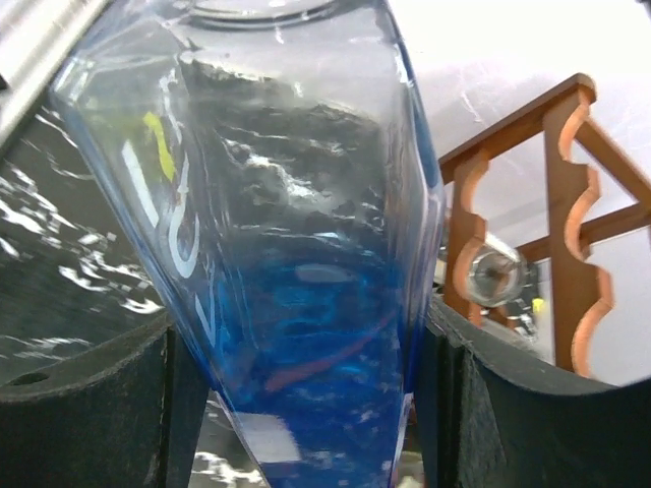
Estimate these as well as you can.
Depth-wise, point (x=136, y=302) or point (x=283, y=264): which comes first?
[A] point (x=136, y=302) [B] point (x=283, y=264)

B

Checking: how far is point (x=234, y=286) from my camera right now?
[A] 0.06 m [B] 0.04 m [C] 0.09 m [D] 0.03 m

C

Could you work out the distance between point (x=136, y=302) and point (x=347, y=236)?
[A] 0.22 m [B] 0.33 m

B

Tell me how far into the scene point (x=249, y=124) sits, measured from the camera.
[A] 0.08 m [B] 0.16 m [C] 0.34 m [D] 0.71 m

A

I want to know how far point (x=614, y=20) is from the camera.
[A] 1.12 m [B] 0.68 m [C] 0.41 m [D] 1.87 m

C

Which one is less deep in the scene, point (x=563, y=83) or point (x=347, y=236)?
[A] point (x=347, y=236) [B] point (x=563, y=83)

A

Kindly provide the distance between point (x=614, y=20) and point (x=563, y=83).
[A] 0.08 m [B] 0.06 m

A

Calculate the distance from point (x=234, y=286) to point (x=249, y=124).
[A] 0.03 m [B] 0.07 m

A

